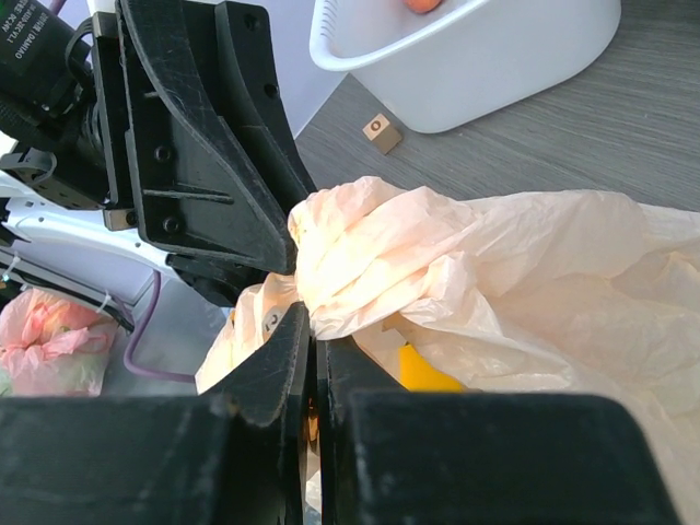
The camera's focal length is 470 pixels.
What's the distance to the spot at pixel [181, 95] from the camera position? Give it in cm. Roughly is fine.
I'd say 17 cm.

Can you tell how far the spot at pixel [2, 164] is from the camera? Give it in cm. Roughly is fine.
Close to 31 cm.

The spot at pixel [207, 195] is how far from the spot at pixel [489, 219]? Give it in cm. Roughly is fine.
Close to 11 cm.

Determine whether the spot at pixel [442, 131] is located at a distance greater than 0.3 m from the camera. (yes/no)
yes

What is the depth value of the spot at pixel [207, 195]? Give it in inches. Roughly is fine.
Approximately 7 in.

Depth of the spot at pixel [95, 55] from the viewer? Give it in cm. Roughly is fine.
It's about 18 cm away.

